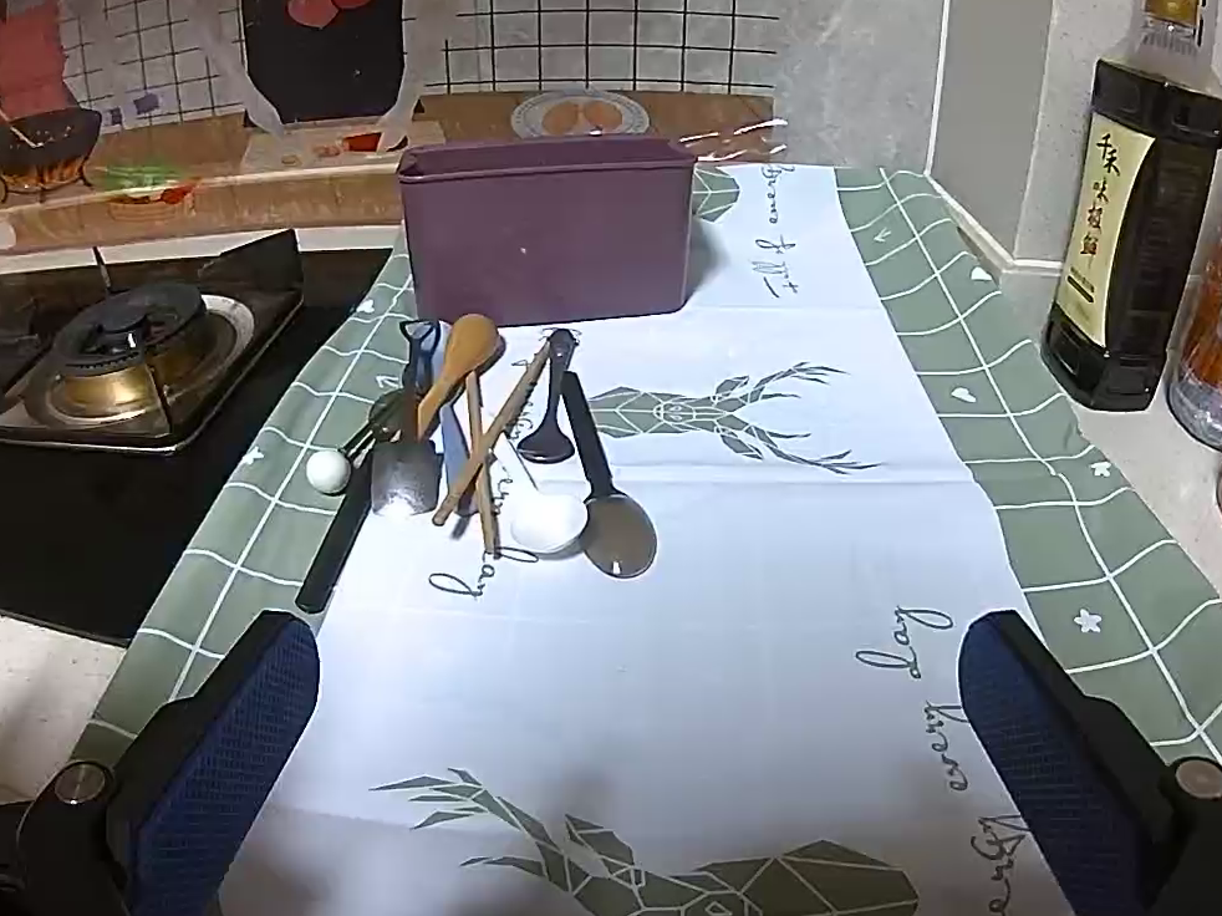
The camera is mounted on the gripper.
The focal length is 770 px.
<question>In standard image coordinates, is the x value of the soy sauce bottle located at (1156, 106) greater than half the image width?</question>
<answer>yes</answer>
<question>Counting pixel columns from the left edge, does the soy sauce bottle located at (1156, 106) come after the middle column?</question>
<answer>yes</answer>
